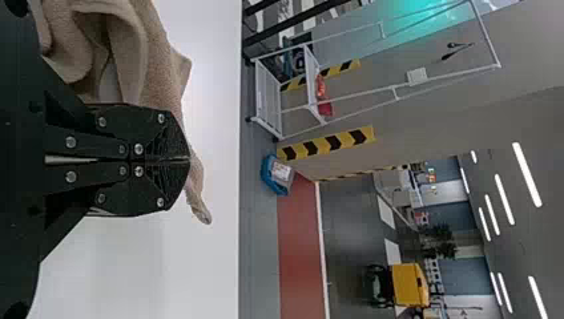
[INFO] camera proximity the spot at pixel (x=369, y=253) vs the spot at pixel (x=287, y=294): spot at pixel (x=287, y=294)
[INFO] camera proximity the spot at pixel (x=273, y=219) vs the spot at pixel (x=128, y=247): spot at pixel (x=128, y=247)
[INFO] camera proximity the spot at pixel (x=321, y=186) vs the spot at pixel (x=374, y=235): spot at pixel (x=321, y=186)
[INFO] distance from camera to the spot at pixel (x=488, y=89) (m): 1.75
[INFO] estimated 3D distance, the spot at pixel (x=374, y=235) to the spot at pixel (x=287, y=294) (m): 3.57
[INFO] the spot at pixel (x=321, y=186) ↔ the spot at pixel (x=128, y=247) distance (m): 3.01
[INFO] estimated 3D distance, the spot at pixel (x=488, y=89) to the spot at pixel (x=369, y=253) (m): 3.48
